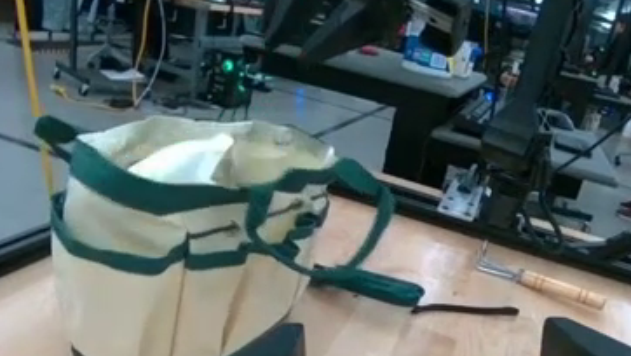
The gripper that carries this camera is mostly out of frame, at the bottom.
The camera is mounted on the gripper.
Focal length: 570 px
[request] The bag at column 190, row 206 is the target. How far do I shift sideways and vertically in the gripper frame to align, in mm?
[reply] 105 millimetres to the left and 31 millimetres down
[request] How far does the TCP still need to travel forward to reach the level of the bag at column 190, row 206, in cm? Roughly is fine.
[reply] 19 centimetres
